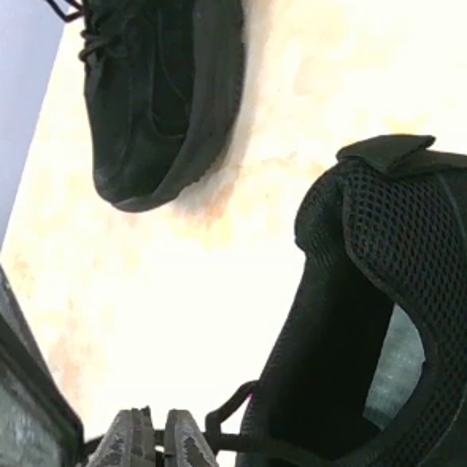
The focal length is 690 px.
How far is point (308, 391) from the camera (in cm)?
21.2
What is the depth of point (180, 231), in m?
0.442
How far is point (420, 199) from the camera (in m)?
0.154
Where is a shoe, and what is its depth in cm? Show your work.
Location: (161, 11)
Edge pixels: (86, 76), (242, 38)
Span in the image = sqrt((242 - 86)^2 + (76 - 38)^2) = 161 px
True span: about 9.3 cm
Depth = focal length * true span / span in the image = 690 * 9.3 / 161 = 39.9 cm
